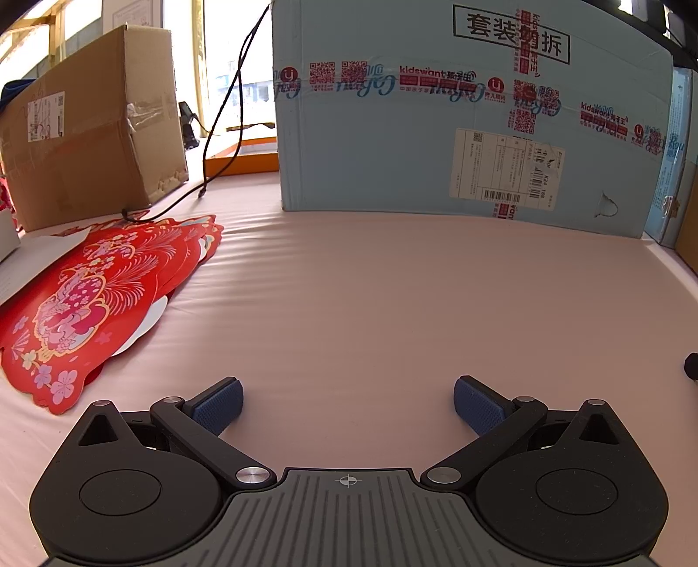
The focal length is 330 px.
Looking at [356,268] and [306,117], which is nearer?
[356,268]

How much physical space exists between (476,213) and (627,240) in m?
0.218

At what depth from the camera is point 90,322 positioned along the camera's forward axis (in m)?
0.184

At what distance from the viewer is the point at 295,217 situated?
323 mm

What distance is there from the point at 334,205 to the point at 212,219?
136 millimetres

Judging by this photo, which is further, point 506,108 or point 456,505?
point 506,108

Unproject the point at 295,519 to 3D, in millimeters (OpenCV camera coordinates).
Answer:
(-10, 40, 50)

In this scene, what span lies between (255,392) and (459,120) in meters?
0.287

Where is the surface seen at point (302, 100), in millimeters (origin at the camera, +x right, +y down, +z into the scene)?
(-45, -189, 263)

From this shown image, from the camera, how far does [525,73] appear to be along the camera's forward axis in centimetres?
22.3

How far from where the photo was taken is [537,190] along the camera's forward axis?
0.293 m

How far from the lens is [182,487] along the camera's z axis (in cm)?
5.3

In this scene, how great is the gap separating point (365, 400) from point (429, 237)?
0.180m

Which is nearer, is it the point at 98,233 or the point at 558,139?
the point at 558,139

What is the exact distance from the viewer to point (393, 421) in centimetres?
13.8

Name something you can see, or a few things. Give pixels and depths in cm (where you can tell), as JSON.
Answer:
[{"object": "pink table cover", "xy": [393, 305], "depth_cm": 20.4}, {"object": "black cable", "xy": [211, 132]}, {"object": "white sheet", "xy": [26, 262]}, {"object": "large light-blue carton", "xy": [458, 114], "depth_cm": 26.0}, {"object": "brown box", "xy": [87, 144]}]

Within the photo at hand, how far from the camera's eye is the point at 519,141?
10.51 inches

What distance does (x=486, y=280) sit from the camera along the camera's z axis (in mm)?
226
